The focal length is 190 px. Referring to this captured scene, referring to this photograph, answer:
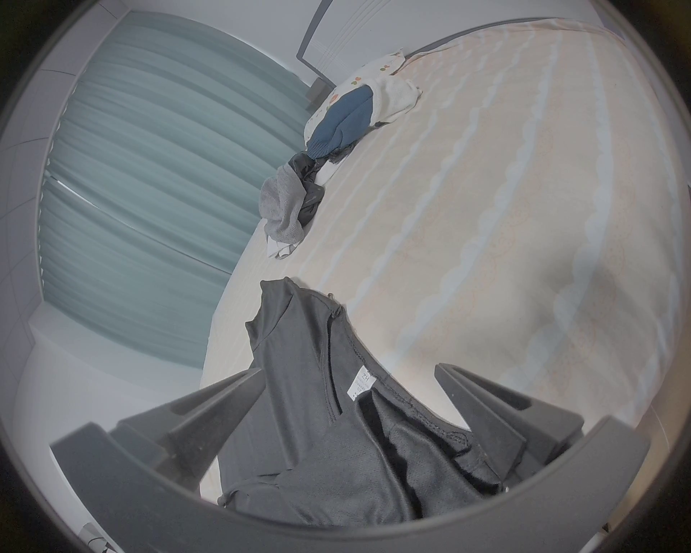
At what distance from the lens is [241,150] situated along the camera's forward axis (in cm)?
114.2

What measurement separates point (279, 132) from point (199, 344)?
7.690ft

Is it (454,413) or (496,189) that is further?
(496,189)

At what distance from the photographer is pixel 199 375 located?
6.494ft

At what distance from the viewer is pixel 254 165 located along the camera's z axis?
1236mm

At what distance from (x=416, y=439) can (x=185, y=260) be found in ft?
6.386

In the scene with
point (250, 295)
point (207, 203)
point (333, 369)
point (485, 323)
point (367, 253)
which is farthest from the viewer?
point (207, 203)

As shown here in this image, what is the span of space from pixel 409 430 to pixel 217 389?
119mm

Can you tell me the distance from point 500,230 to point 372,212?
16.4 cm

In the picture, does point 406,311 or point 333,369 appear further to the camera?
point 333,369

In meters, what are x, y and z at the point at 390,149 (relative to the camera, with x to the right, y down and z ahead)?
(0.078, -0.221, 0.280)

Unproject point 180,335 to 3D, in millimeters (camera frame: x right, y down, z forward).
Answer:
(-1854, 654, 1624)

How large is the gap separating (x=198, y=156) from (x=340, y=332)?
1677 mm

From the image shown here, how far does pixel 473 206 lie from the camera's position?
0.137 m

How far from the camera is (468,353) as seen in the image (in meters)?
0.103

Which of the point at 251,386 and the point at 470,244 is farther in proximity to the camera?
the point at 470,244

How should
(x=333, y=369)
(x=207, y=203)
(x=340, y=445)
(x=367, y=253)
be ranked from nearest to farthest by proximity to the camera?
1. (x=340, y=445)
2. (x=333, y=369)
3. (x=367, y=253)
4. (x=207, y=203)

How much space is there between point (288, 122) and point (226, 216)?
0.909 metres

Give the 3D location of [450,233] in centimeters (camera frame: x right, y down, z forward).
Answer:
(9.2, -3.7, 14.8)

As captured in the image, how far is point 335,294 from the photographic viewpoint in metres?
0.236

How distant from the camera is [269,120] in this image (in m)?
1.112

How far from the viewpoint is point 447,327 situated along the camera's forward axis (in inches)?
4.78

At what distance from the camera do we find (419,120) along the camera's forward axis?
250 mm
